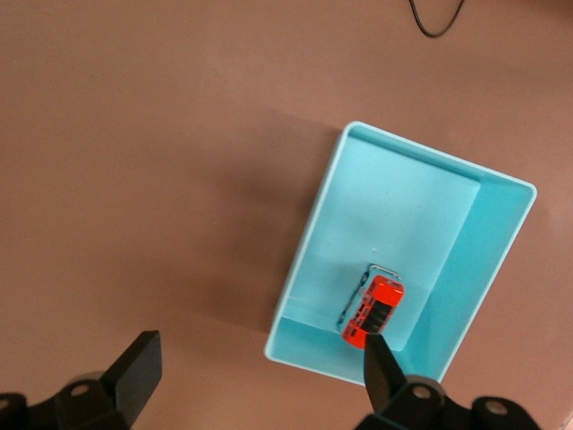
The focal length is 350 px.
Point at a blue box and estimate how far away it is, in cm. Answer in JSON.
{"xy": [413, 210], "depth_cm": 50.5}
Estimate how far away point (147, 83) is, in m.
0.466
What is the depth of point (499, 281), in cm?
53.4
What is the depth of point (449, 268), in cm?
50.6
